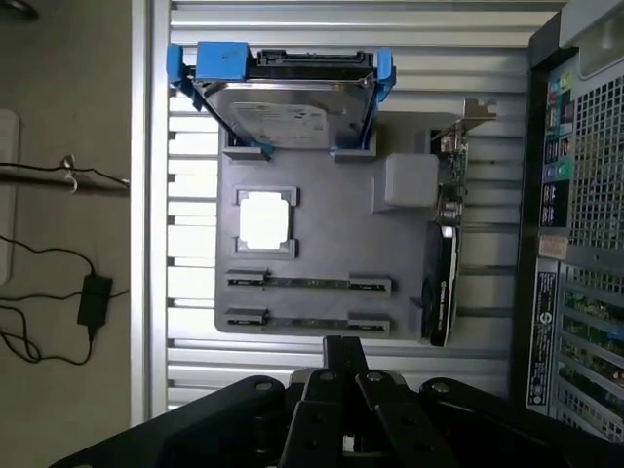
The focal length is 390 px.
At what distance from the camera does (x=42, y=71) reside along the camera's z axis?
1.25 metres

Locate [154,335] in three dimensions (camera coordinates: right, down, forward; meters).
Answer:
(-0.152, 0.095, 0.372)

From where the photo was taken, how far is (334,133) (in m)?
0.28

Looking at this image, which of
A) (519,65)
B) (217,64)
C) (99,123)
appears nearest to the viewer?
(217,64)

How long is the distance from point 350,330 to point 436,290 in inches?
3.87

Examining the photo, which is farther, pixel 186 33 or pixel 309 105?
pixel 186 33

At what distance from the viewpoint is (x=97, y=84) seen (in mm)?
1239

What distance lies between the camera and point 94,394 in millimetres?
1297

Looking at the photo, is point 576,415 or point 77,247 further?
point 77,247

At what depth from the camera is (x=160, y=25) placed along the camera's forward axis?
360 millimetres

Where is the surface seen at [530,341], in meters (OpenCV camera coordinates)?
(0.194, 0.091, 0.336)

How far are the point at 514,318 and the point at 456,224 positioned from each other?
0.432 ft

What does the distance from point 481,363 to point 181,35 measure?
0.42m

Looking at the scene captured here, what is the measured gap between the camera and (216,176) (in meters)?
0.36

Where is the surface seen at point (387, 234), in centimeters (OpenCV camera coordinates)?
(6.9, -0.4, 34.6)

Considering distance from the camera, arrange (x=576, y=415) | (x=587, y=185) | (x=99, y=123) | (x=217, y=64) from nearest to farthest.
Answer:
(x=217, y=64), (x=587, y=185), (x=576, y=415), (x=99, y=123)

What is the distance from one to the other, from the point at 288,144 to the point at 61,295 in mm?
1285

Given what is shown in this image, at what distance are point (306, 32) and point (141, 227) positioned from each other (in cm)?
24.0

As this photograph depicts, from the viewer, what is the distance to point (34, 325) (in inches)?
50.83

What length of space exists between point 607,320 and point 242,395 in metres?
0.29

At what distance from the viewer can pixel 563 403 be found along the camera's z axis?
319mm

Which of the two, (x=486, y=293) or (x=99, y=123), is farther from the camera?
(x=99, y=123)

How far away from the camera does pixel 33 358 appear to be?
1302mm
